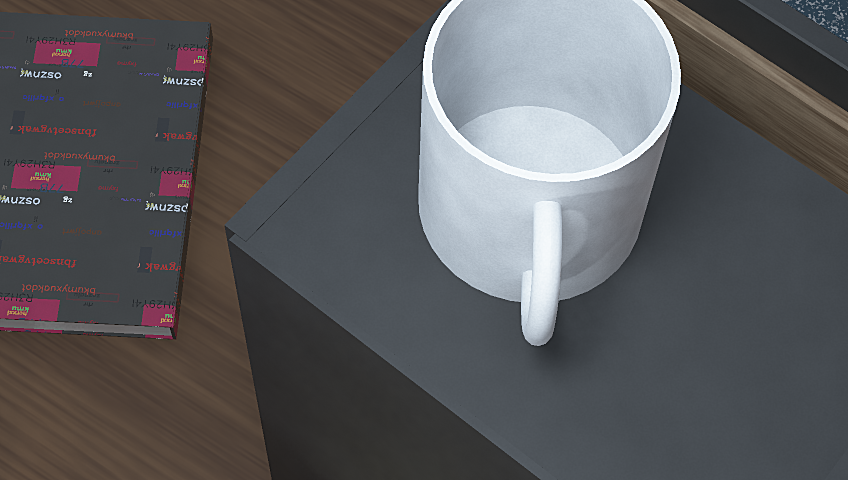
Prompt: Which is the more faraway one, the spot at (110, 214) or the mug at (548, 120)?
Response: The spot at (110, 214).

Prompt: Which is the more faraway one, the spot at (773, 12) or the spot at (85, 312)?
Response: The spot at (85, 312).

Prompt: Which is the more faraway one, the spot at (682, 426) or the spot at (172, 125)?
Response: The spot at (172, 125).

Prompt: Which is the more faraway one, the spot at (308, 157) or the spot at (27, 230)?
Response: The spot at (27, 230).

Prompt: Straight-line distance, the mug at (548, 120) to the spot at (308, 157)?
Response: About 9.8 cm.

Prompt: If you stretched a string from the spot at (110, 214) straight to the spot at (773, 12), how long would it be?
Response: About 44.5 cm.

